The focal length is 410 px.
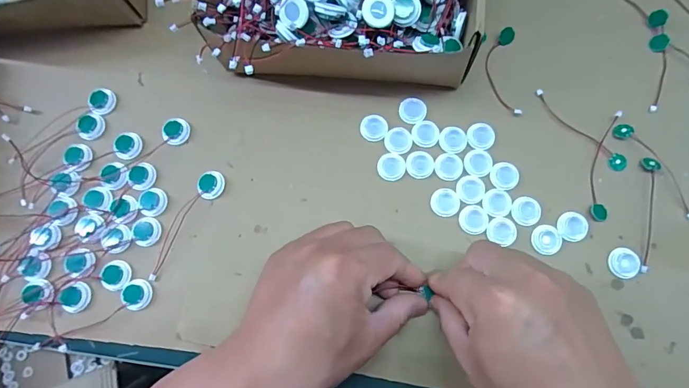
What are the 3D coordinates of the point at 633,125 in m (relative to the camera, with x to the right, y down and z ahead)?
(0.241, -0.057, 0.331)

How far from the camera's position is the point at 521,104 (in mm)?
343

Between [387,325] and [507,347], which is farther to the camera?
[387,325]

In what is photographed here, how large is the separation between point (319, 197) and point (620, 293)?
0.246 metres

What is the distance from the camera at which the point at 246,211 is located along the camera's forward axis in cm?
34.0

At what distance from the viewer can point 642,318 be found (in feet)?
0.973

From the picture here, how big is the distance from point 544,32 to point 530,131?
0.096m

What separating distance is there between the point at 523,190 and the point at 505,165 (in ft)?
0.081

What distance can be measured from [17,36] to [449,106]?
0.379 metres

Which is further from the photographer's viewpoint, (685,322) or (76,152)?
(76,152)

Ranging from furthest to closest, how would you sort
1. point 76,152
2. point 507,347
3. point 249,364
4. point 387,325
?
1. point 76,152
2. point 387,325
3. point 249,364
4. point 507,347

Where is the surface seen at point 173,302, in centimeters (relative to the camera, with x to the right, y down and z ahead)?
(-13.0, 8.3, 32.5)

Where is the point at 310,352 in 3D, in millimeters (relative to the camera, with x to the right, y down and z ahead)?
(-19, 94, 244)

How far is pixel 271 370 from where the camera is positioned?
0.241m

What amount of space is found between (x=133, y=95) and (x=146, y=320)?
192mm

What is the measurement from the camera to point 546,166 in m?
0.329

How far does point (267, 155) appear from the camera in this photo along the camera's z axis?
349 millimetres

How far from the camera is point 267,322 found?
0.258 metres

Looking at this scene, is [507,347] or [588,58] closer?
[507,347]

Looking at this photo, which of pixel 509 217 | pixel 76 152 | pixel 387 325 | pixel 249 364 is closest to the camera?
pixel 249 364

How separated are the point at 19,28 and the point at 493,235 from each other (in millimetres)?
430

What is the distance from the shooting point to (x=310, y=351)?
0.244 m

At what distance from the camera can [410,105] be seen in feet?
1.142
